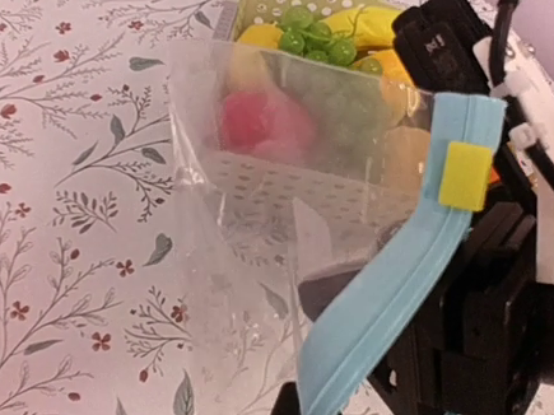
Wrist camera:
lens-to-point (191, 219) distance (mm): 315
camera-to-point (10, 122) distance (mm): 315
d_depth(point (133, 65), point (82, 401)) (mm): 121
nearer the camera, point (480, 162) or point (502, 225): point (480, 162)
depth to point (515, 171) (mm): 129
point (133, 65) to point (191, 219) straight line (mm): 162
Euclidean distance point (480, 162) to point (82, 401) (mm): 275
